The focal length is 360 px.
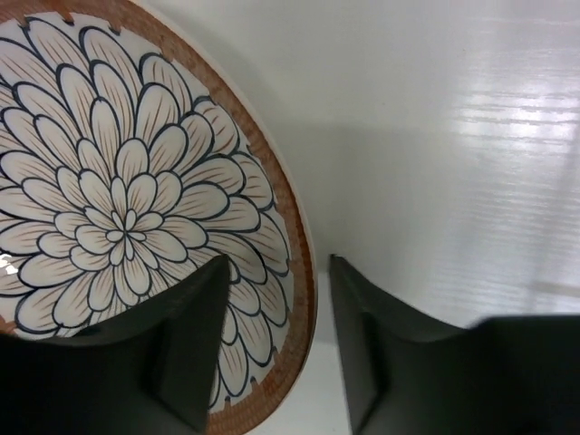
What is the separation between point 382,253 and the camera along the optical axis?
5.56 inches

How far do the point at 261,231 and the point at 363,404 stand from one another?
0.078 m

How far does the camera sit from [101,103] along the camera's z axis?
149 mm

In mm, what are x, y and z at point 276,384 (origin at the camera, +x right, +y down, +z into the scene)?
(-7, 68, 143)

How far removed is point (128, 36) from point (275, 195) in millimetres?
73

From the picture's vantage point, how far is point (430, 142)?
122mm

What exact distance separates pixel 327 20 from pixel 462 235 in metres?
0.090

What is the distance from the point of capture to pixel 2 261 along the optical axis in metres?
0.191

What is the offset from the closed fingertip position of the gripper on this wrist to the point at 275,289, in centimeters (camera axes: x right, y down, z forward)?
(0.0, 1.0, -0.7)

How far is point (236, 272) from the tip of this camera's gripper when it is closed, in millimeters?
22

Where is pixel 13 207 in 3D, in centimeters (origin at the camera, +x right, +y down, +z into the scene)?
(-14.7, -0.6, 18.4)

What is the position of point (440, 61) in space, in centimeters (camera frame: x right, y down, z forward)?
(4.8, -5.1, 11.4)

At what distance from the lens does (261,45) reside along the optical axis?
0.130 m

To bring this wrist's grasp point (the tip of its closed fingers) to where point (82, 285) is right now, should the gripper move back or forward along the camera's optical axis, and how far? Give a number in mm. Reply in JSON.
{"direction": "forward", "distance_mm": 45}

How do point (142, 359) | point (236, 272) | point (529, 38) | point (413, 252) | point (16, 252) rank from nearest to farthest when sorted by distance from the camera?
point (142, 359), point (529, 38), point (413, 252), point (236, 272), point (16, 252)

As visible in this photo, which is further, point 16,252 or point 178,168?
point 16,252

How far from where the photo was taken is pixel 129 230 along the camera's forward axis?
0.172 m

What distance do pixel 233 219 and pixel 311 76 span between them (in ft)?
0.210

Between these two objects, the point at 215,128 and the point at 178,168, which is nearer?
the point at 215,128

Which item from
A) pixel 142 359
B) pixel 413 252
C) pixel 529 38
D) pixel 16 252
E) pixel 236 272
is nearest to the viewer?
pixel 142 359

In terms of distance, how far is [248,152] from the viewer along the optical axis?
122mm

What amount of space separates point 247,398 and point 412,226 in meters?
0.102

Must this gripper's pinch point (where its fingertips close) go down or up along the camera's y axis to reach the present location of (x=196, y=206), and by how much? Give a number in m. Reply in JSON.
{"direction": "up", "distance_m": 0.023}

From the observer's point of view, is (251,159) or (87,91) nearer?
(251,159)

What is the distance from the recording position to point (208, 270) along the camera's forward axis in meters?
0.120

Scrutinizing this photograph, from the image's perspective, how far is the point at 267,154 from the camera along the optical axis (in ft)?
0.379

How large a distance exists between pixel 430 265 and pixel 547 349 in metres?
0.109
